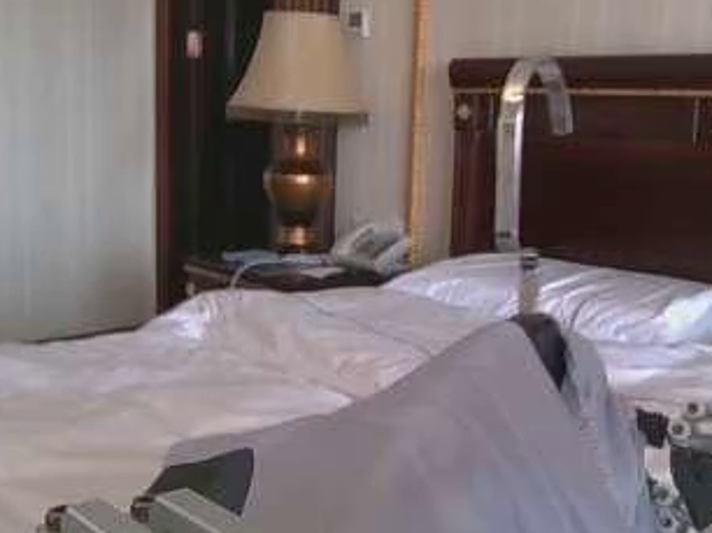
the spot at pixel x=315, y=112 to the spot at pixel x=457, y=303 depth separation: 0.63 m
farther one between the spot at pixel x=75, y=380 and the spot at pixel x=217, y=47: The spot at pixel x=217, y=47
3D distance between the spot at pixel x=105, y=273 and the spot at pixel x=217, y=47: 1.07 m
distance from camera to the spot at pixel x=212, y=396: 1.40 m
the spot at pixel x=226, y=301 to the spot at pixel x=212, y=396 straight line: 0.52 m
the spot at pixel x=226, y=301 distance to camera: 1.91 m
